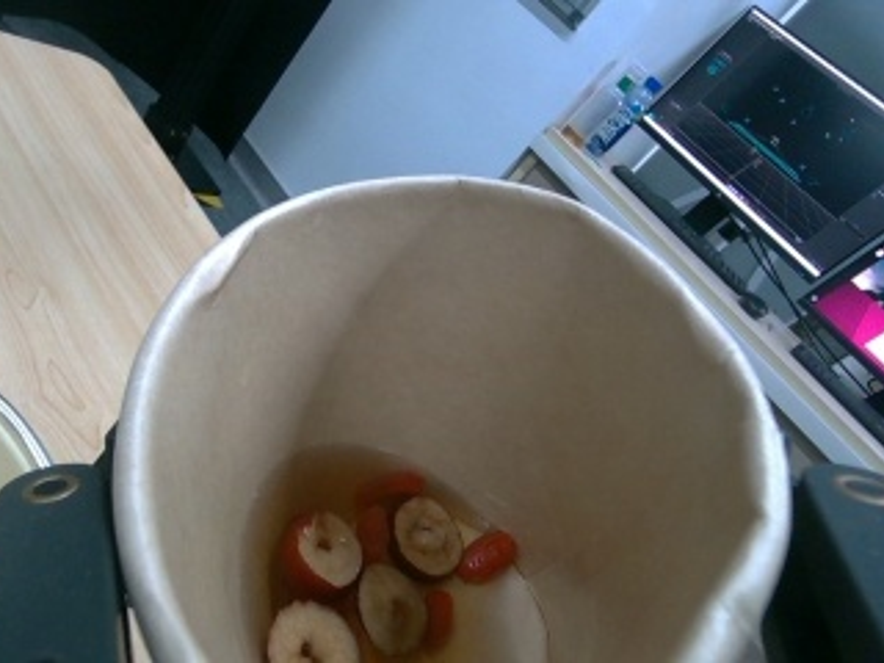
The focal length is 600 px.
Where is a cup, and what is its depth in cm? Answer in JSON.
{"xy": [501, 343], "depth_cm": 11.2}
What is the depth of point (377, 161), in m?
1.585
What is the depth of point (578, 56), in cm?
127.4
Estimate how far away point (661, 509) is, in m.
0.082
